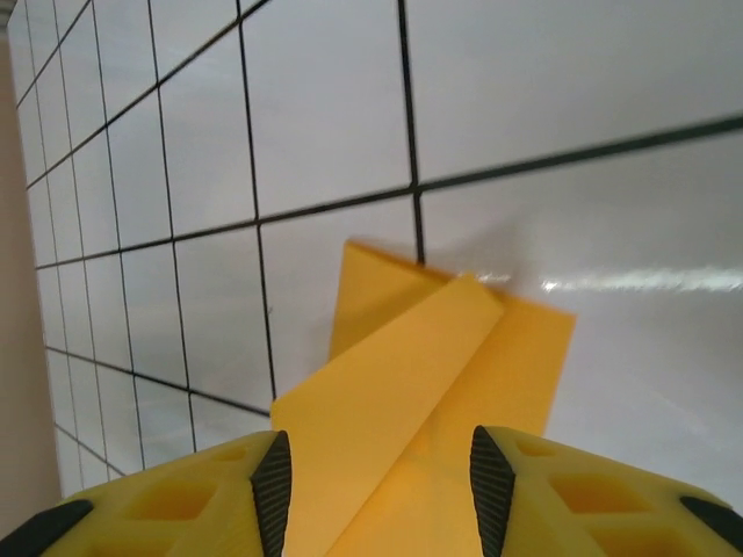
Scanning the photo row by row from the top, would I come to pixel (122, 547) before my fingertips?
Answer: no
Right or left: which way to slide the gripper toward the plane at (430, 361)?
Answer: right
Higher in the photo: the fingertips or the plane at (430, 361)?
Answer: the plane at (430, 361)
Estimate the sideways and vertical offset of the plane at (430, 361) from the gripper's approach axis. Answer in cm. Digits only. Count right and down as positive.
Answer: 1.8, 2.1
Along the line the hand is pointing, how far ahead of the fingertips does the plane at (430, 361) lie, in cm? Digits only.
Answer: 6.0
